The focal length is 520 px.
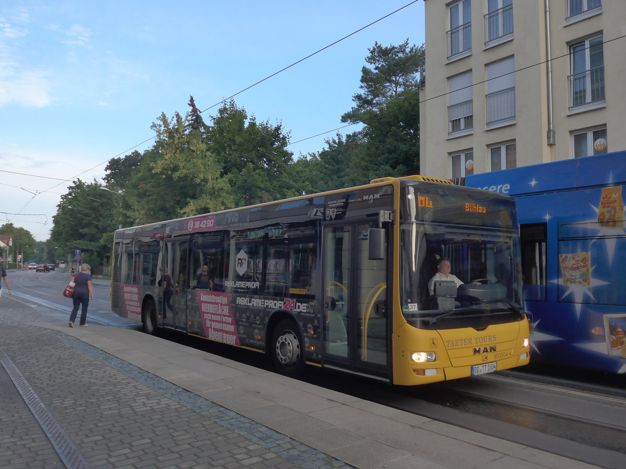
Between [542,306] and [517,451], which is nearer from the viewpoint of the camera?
[517,451]

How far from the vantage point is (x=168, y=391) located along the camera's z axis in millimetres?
6414

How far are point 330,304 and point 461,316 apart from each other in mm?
1785

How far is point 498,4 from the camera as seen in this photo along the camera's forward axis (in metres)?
20.1

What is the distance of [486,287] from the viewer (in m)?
6.64

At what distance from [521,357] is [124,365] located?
587 cm

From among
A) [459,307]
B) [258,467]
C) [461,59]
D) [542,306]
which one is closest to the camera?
[258,467]

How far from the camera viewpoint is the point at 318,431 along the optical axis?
4.76 m

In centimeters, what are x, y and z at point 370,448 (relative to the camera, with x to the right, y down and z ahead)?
(48, 179, 432)

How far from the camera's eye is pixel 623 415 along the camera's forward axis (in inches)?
230

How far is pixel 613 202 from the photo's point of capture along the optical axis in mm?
7184

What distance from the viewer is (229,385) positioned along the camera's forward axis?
668 cm

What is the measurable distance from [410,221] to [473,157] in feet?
52.6

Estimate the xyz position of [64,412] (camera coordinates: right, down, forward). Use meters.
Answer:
(-2.65, 1.91, 5.53)

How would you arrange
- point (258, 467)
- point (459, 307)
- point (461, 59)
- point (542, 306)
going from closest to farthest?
point (258, 467)
point (459, 307)
point (542, 306)
point (461, 59)

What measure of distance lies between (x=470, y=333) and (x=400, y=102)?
25764 millimetres

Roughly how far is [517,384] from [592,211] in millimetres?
2727

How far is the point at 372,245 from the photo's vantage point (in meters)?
6.01

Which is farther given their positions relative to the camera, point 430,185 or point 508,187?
point 508,187

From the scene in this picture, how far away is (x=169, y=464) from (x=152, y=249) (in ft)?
30.6

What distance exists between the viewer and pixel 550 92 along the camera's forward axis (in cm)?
1811

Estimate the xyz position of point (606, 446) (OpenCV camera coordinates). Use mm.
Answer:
(2756, 1993, 4848)
